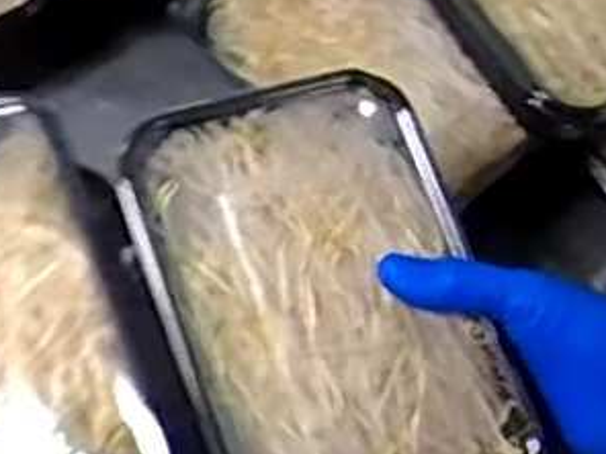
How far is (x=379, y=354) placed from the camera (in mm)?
453

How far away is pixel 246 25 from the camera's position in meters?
0.618

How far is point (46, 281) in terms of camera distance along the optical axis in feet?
1.530

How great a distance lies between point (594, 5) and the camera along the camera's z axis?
540 mm

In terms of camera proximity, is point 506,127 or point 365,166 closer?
point 365,166

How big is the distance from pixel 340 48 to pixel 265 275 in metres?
0.189

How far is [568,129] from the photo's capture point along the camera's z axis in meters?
0.517

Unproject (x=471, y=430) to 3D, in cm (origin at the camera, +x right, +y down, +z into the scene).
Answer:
(6.4, 7.7, 46.1)

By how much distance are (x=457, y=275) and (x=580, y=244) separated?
0.226 metres

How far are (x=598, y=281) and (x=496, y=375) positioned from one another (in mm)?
223

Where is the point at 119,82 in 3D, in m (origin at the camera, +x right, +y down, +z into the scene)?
(-0.100, -0.079, 0.677)

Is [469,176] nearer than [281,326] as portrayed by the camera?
No

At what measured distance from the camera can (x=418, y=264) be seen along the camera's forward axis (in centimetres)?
45.9

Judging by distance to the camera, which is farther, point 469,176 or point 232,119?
point 469,176

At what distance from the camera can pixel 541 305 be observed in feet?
1.497

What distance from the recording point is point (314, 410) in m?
0.440

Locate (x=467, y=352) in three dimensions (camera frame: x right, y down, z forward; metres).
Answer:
(0.063, 0.048, 0.468)

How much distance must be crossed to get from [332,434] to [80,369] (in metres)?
0.100

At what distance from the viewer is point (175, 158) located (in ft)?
1.499

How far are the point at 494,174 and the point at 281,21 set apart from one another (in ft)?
0.435

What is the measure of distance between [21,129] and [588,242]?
319 millimetres
